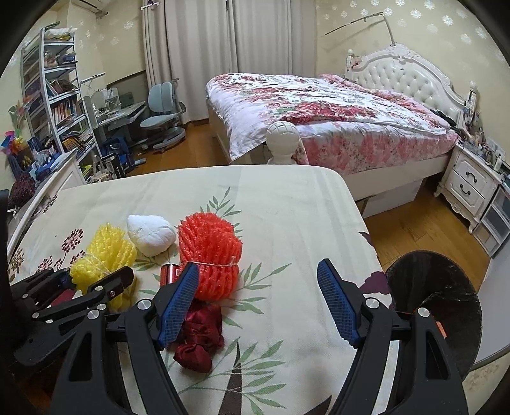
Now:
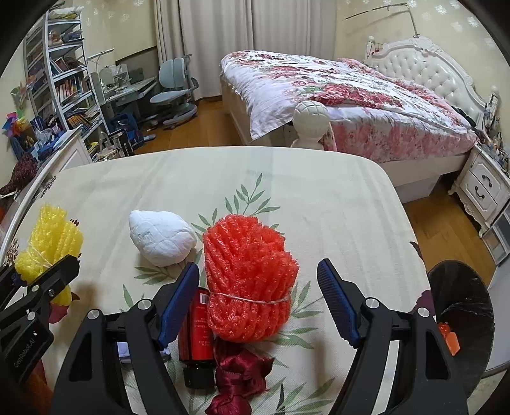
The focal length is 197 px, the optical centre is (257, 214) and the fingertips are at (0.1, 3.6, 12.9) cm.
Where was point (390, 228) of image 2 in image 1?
[339, 221]
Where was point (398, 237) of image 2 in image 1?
[346, 228]
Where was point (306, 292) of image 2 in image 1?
[258, 270]
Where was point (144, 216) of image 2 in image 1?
[137, 218]
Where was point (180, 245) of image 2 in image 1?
[164, 237]
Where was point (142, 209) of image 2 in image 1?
[136, 214]
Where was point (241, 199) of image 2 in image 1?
[212, 207]
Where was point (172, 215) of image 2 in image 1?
[158, 217]
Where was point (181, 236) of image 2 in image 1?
[164, 230]
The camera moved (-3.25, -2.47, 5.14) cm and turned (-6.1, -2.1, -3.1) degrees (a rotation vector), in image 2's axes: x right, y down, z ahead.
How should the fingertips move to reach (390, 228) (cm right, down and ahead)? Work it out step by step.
Same point in image 1: (339, 221)
Lens distortion: too large to triangulate
Depth by eye ≈ 17.5 cm
Right of the camera ≈ 14.3 cm
Down from the camera ≈ 1.5 cm
Offset = (right, down, depth) − fingertips = (14.3, 1.5, 17.5) − (0.1, 3.6, 12.9) = (14.2, -2.1, 4.6) cm
Would closing now pinch that exact spot? no
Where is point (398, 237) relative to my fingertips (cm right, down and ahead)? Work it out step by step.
Same point in image 1: (346, 228)
Lens distortion: too large to triangulate
Depth by eye ≈ 16.8 cm
Right of the camera ≈ 14.9 cm
Down from the camera ≈ 2.4 cm
Offset = (right, down, depth) − fingertips = (14.9, 2.4, 16.8) − (0.1, 3.6, 12.9) = (14.8, -1.2, 3.9) cm
Would closing now pinch that exact spot? no
